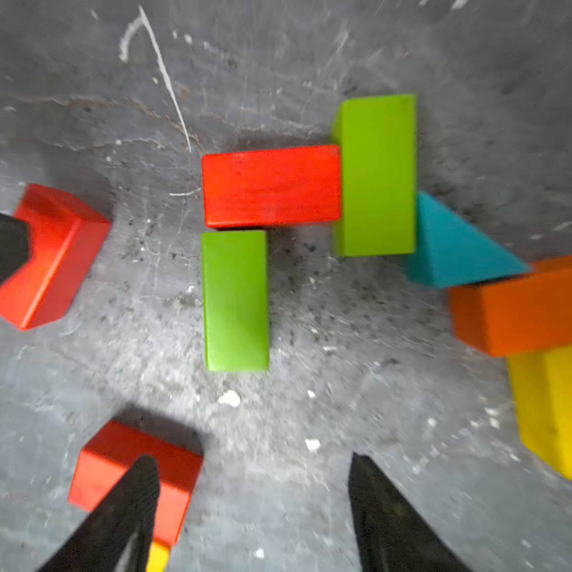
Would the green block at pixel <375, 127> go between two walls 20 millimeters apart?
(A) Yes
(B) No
B
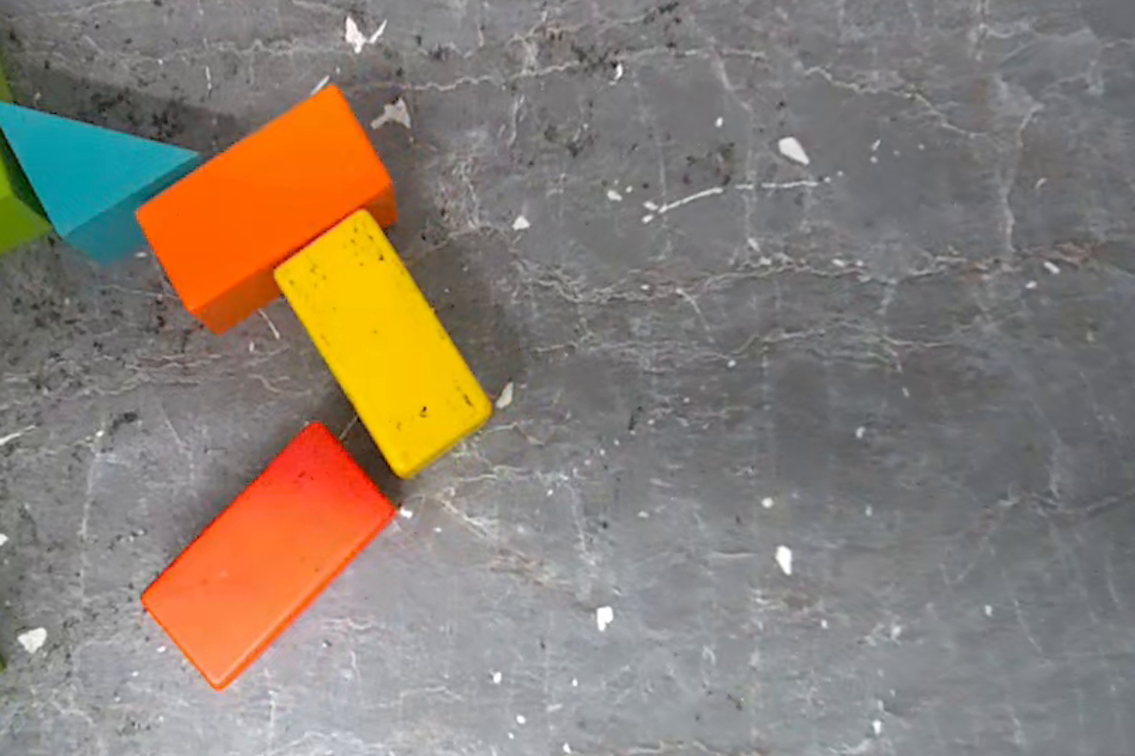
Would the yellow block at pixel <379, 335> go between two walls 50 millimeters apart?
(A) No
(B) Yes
B
